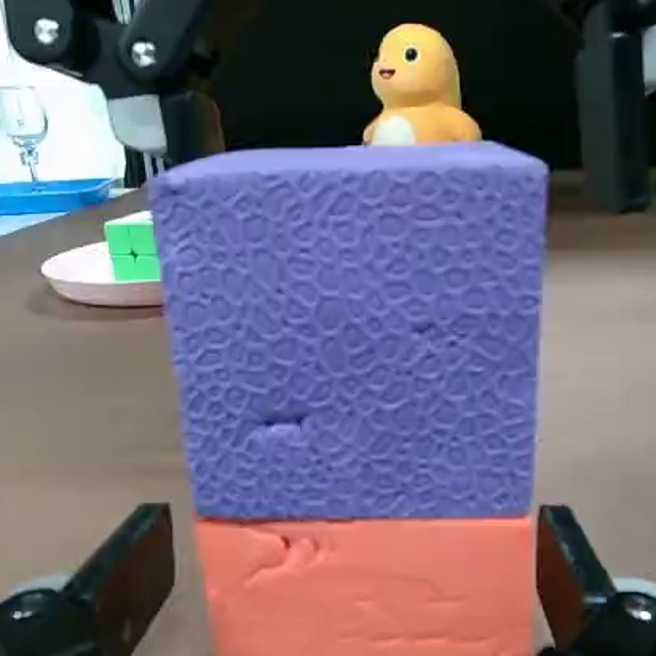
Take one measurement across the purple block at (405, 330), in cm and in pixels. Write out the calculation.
True size ≈ 5.9 cm
Edge pixels: (170, 336), (537, 328)
Size in pixels = √((537 − 170)² + (336 − 328)²) = 367 px
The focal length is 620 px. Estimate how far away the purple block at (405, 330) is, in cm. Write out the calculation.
Depth = focal length × true size ÷ size in pixels = 620 × 5.9 ÷ 367 = 10.0 cm
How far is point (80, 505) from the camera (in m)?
0.217
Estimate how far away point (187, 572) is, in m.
0.184
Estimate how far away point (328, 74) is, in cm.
125.0
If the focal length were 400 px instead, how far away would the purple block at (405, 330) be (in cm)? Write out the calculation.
Depth = focal length × true size ÷ size in pixels = 400 × 5.9 ÷ 367 = 6.4 cm
